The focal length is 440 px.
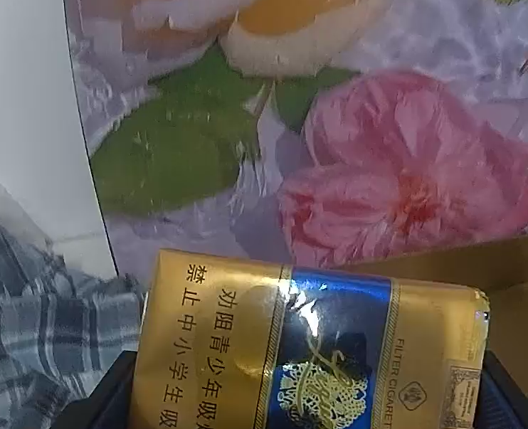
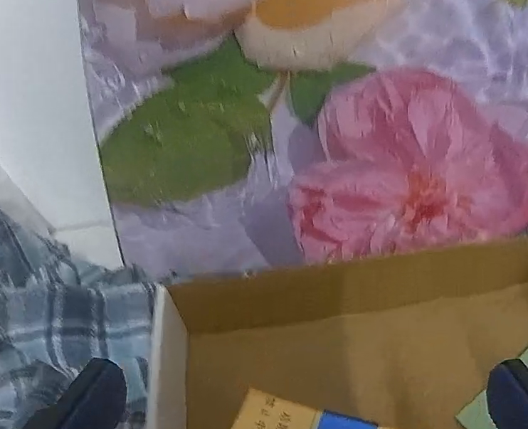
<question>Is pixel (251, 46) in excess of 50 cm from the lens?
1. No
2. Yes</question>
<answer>1</answer>
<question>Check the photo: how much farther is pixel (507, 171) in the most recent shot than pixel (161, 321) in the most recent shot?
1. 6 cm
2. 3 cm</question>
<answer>1</answer>
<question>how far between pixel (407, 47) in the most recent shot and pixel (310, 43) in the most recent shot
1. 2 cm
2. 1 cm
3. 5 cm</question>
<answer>3</answer>
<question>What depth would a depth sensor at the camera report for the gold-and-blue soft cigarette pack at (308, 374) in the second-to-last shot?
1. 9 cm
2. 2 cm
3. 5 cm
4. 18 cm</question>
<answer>1</answer>
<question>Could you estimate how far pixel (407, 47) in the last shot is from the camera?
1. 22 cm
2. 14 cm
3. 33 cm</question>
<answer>1</answer>
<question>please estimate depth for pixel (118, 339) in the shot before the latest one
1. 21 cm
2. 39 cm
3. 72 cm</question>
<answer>1</answer>
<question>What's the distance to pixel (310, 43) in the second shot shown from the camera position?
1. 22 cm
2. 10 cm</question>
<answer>1</answer>
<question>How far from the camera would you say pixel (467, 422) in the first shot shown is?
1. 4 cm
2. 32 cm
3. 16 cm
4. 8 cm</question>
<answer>4</answer>
